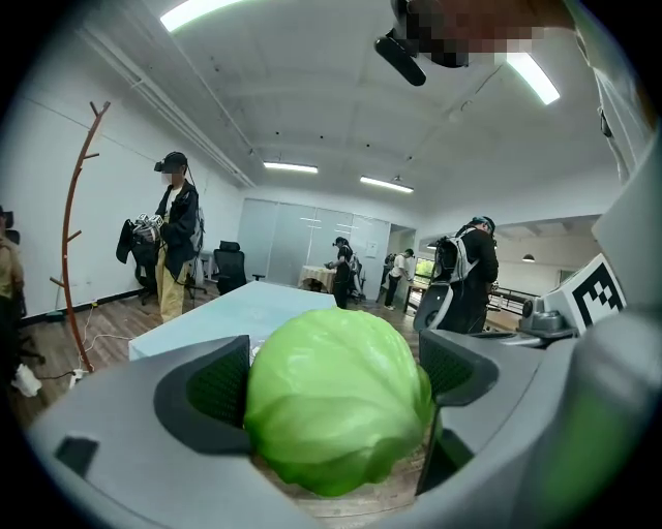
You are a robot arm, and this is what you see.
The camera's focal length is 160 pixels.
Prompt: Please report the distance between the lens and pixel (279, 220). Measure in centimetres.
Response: 368 centimetres

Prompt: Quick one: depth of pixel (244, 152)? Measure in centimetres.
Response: 280 centimetres

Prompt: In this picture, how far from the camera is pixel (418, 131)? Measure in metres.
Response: 1.95 metres

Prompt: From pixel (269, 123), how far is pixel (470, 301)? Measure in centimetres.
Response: 356 centimetres

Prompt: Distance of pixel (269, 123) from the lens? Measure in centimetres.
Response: 213 centimetres

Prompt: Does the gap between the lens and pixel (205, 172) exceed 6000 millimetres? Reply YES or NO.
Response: NO

